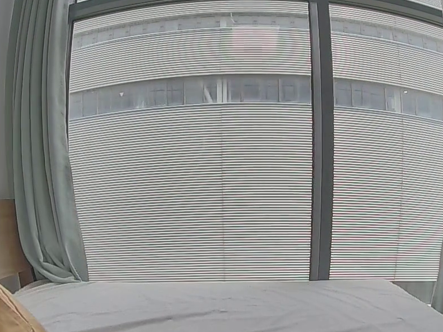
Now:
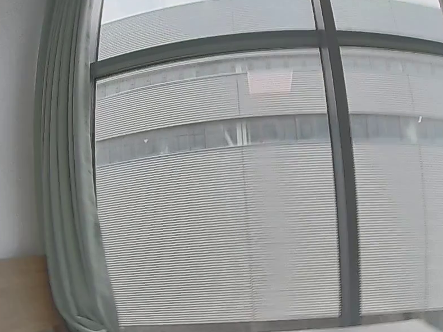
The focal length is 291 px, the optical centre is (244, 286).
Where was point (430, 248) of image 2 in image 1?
[402, 215]
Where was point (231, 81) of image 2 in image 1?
[215, 36]
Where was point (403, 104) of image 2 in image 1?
[387, 73]
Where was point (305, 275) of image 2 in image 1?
[277, 232]
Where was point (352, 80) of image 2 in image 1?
[340, 45]
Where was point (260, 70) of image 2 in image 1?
[246, 26]
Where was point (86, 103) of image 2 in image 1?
[63, 43]
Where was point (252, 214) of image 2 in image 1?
[228, 167]
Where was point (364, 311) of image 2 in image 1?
[333, 271]
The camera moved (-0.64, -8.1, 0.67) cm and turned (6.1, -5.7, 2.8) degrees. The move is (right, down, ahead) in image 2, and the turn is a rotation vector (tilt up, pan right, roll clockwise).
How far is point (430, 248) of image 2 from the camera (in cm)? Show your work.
In image 1: (402, 215)
Lens distortion: too large to triangulate
Depth by eye ≈ 136.9 cm
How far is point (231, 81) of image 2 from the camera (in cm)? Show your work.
In image 1: (215, 36)
Lens distortion: too large to triangulate
Depth by eye ≈ 142.1 cm
